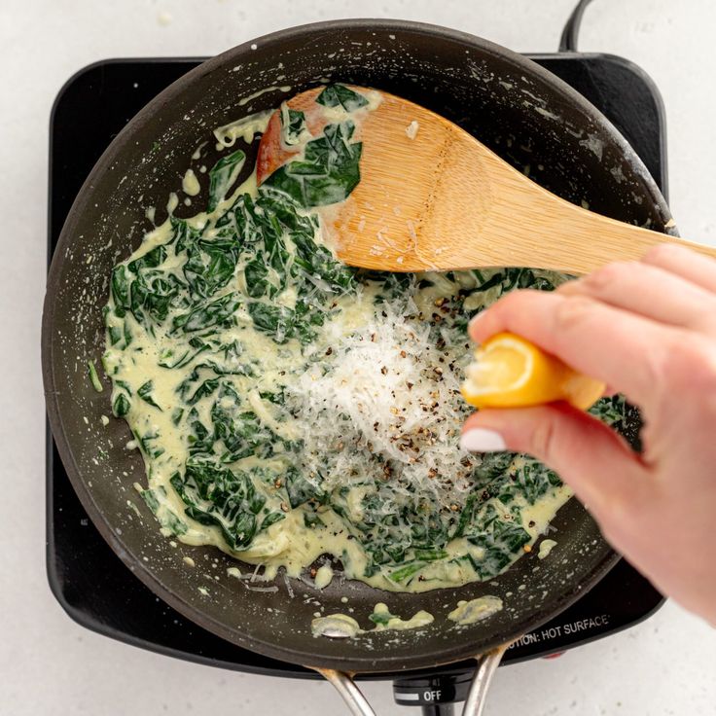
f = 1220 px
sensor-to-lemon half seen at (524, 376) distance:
15 inches
